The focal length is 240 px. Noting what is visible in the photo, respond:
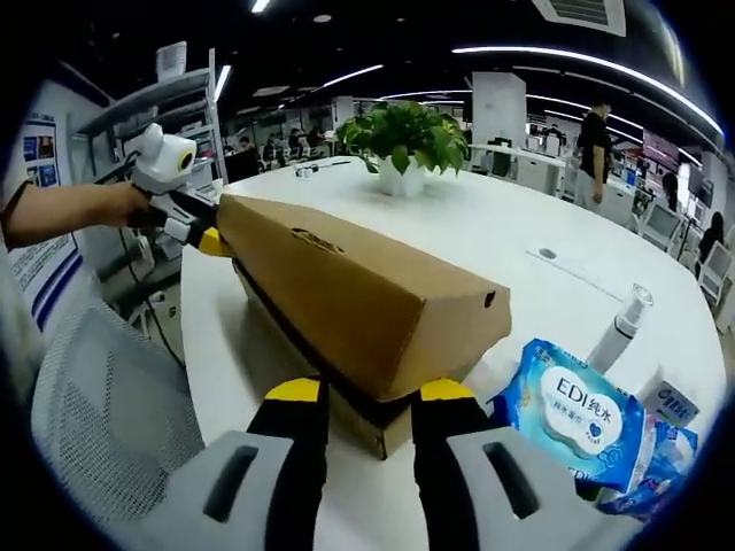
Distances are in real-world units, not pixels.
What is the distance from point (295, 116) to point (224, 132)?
2029 mm

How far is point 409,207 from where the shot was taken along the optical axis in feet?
2.01

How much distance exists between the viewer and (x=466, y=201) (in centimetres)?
64.4

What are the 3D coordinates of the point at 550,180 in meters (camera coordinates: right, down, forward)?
(2.293, -1.142, 2.259)

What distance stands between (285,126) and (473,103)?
4877 mm

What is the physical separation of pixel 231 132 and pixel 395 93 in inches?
178.00

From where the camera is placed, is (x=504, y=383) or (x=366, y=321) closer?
(x=366, y=321)

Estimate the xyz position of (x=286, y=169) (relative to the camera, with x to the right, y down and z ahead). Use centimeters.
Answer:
(-54.3, -67.5, 143.7)

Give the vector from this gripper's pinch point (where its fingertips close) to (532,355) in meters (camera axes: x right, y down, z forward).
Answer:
(0.141, 0.023, 0.051)

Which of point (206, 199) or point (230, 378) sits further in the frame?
point (206, 199)

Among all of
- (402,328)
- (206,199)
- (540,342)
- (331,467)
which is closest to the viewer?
(402,328)

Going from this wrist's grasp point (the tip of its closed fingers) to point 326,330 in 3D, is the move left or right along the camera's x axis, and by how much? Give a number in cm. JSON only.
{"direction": "left", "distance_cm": 2.9}

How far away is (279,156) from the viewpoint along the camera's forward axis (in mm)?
5411

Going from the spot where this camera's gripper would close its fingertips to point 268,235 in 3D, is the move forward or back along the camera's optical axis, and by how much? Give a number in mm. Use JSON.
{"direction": "forward", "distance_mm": 23}

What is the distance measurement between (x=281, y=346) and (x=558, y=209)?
867mm

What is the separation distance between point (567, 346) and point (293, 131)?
6.98 m

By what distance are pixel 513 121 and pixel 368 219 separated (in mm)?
5476

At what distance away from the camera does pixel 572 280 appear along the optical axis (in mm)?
311

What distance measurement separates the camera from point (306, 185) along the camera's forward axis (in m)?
0.93

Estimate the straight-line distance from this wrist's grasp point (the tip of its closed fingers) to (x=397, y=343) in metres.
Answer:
0.06

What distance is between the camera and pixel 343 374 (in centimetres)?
9.2

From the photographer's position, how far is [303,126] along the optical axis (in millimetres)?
5630

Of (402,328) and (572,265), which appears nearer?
(402,328)

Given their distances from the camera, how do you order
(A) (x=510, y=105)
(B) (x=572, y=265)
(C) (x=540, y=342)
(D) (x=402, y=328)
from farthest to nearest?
(A) (x=510, y=105), (B) (x=572, y=265), (C) (x=540, y=342), (D) (x=402, y=328)

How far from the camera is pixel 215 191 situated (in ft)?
3.67

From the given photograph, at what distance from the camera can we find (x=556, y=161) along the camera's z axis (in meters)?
2.27

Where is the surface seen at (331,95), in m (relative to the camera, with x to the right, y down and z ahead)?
(-1.028, -4.835, 5.339)
